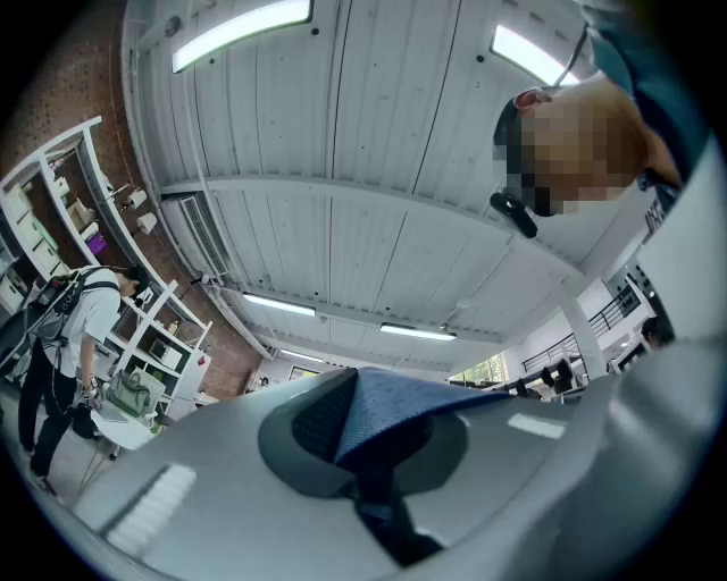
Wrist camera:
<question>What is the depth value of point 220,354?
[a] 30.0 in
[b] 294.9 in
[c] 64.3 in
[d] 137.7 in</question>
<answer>[d]</answer>
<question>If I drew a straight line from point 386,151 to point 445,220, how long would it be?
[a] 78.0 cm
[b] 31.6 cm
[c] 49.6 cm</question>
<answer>[a]</answer>
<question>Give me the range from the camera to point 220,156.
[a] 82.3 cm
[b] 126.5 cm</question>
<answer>[b]</answer>
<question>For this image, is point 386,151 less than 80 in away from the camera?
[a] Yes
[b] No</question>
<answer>[a]</answer>
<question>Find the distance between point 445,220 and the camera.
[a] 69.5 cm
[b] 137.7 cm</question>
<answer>[b]</answer>
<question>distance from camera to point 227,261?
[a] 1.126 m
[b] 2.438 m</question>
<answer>[b]</answer>
